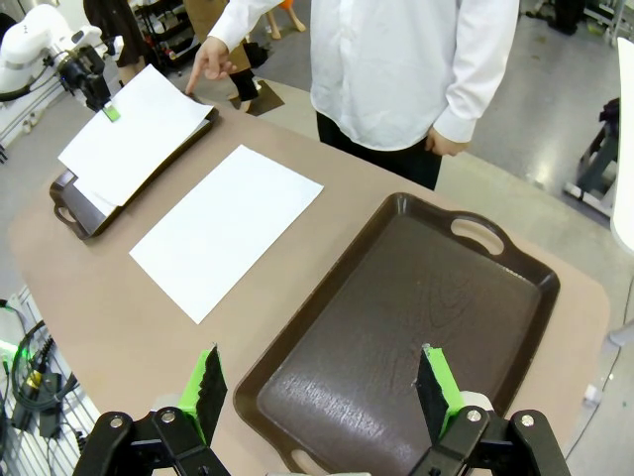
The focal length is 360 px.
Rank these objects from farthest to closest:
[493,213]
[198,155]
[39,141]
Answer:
1. [39,141]
2. [493,213]
3. [198,155]

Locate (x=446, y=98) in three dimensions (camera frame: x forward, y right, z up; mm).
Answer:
(581, 242, 270)

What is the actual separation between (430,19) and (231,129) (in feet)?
1.56

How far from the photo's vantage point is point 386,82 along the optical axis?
1.907 ft

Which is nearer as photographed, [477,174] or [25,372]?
[25,372]

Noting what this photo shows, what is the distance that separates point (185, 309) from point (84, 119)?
9.008ft

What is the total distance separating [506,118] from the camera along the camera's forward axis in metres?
1.69

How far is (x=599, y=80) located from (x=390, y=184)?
2452 millimetres

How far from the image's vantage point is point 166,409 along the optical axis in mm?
94

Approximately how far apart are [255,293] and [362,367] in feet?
0.64

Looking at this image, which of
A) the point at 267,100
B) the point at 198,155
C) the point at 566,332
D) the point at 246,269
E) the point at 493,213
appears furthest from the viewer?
the point at 267,100

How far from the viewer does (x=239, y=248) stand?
582 millimetres

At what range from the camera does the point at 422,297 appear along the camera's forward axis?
1.490 feet

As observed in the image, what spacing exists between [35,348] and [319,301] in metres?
0.64

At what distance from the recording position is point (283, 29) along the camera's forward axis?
2592mm

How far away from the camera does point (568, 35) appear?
2069 mm

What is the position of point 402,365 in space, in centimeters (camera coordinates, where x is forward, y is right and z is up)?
(41.7, 11.2, -14.2)

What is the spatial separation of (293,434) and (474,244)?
0.35 metres

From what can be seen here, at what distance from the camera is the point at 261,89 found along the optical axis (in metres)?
2.16

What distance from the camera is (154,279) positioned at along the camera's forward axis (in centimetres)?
60.5

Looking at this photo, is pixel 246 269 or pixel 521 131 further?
pixel 521 131

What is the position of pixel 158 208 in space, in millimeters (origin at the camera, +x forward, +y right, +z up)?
(686, -311, 82)

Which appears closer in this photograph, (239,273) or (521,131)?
(239,273)
